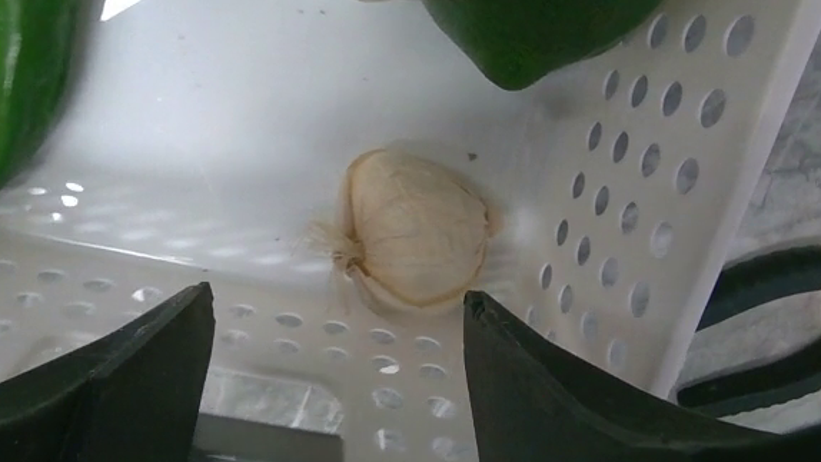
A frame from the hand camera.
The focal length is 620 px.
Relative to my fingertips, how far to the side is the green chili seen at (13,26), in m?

Left by 0.085 metres.

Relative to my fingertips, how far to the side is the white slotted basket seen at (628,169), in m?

Right by 0.075 metres.

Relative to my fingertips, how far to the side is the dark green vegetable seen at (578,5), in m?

Right by 0.054 metres.

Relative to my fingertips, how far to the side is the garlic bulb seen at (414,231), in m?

Right by 0.023 metres.

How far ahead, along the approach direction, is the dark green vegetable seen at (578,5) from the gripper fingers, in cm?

4.3 centimetres.

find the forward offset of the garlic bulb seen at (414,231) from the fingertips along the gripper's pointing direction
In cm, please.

4.5 centimetres.

